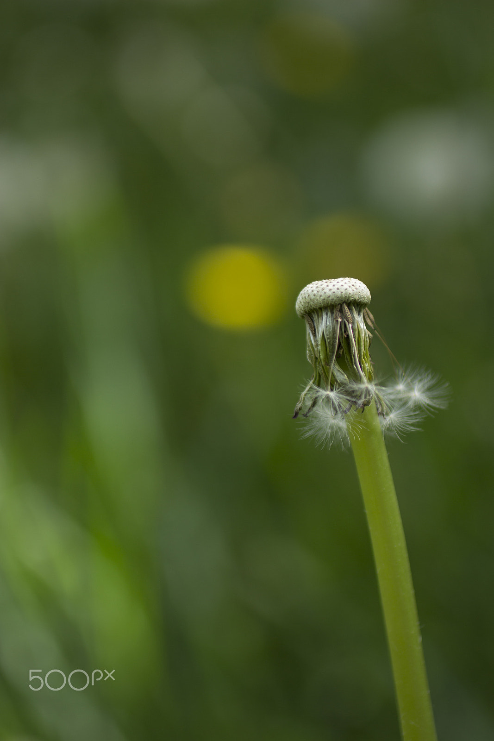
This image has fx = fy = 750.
### So how far is the dandelion seed head near (332,294) from the dome-shaped flower head near (353,365)? (in inches)
0.4

### So how far is the spot at (376,463) from the white fluffy pappus near (388,401)? (in inches)
0.7

### So how far is the spot at (367,475) from the spot at (32,616)? (in inches)
3.7

### how far away is the spot at (32,616) from the camera in this shot
(in inches)
6.0

